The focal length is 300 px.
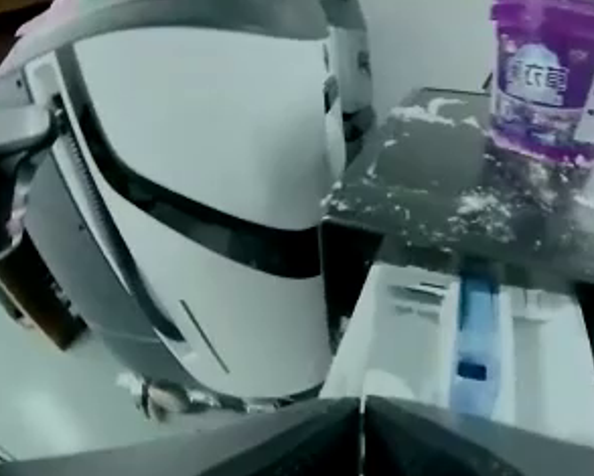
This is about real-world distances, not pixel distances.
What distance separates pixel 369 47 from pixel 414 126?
3.716 feet

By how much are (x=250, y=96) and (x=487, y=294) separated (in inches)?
13.45

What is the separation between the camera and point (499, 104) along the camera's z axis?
26.5 cm

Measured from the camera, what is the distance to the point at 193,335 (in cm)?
59.6

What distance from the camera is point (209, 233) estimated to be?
452mm

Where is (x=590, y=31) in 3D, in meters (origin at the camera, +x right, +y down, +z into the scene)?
(0.234, -0.180, 0.153)

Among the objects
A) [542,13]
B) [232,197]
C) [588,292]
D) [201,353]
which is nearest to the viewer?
[588,292]

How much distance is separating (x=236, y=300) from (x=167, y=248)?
0.470ft

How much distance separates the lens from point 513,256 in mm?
147

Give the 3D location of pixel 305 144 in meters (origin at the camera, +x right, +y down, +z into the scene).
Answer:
(0.010, -0.139, 0.450)

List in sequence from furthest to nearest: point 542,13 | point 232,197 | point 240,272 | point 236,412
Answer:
point 236,412, point 240,272, point 232,197, point 542,13

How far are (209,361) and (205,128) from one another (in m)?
0.493

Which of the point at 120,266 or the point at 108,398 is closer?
the point at 120,266

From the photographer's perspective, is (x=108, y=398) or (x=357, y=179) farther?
(x=108, y=398)

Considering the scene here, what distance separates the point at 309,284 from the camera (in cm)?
53.8

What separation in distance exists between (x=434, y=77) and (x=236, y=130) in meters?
1.200

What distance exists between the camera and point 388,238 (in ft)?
0.613

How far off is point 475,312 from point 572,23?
10.25 inches

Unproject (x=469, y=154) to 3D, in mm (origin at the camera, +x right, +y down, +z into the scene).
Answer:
(165, -84, 262)

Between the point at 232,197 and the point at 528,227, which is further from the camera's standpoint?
the point at 232,197

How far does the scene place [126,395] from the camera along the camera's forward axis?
0.990 metres

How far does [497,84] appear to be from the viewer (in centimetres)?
26.1

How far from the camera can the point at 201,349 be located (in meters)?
0.625
